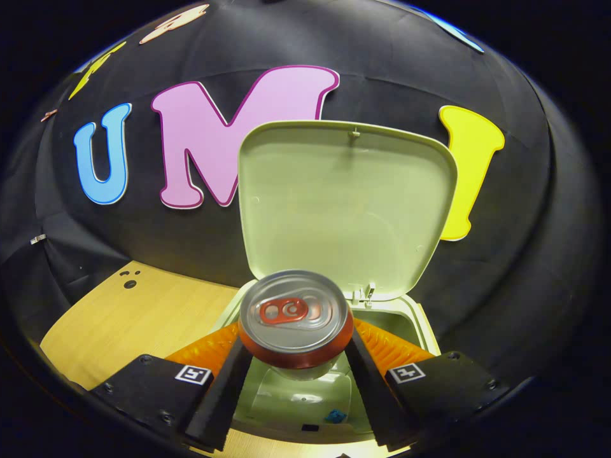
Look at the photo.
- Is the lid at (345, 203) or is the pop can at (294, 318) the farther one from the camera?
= lid
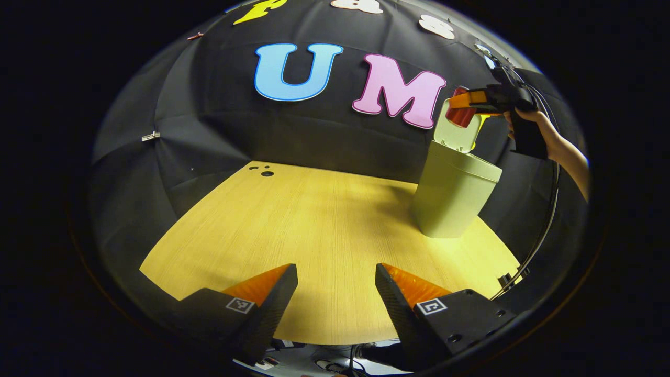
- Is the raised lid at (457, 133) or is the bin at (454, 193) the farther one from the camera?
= raised lid
